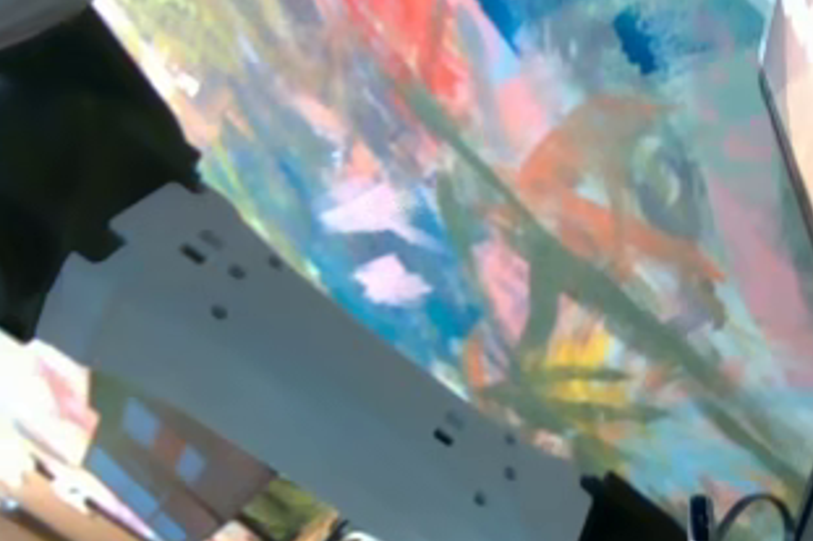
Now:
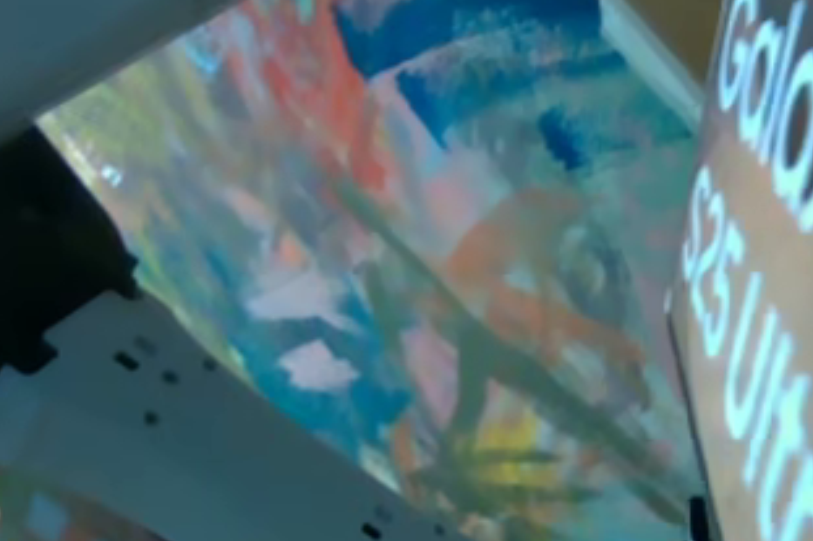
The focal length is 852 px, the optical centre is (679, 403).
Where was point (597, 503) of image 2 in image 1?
[665, 423]
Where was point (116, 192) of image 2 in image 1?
[192, 101]
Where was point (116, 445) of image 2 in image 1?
[183, 344]
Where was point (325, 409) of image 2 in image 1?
[398, 322]
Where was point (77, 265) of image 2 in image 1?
[139, 154]
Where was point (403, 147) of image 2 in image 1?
[475, 52]
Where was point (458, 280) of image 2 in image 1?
[530, 192]
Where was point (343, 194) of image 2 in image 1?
[414, 102]
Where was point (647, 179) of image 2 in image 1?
[725, 83]
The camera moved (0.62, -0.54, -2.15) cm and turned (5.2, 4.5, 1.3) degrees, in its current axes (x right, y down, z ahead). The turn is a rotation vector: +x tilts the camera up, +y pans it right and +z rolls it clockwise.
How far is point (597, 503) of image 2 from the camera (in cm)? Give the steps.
Match in image 1: (665, 423)
Lens distortion: small
With the camera's turn undone = (665, 423) rotated by (-5.2, -4.5, -1.3) degrees = (599, 502)
Shift in x = 599 − 597 = 2 px, too small to triangulate
Depth by eye ≈ 126.7 cm
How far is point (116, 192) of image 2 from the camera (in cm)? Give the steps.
Match in image 1: (192, 101)
Lens distortion: small
With the camera's turn undone = (192, 101) rotated by (-5.2, -4.5, -1.3) degrees = (108, 185)
Shift in x = 108 − 116 = -8 px, too small to triangulate
Depth by eye ≈ 113.3 cm
